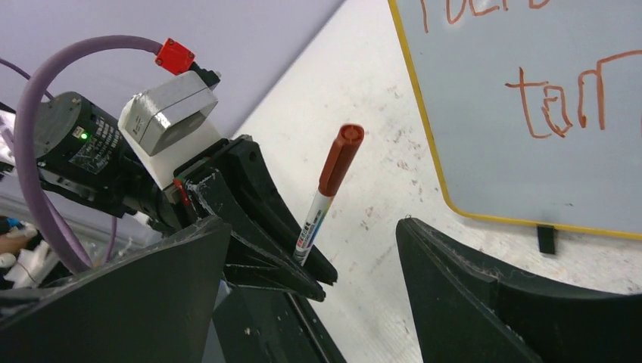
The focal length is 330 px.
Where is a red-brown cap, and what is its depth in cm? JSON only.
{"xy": [346, 144], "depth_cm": 14.6}
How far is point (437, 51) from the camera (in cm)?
26.1
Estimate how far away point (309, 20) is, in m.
0.795
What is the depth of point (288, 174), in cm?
60.6
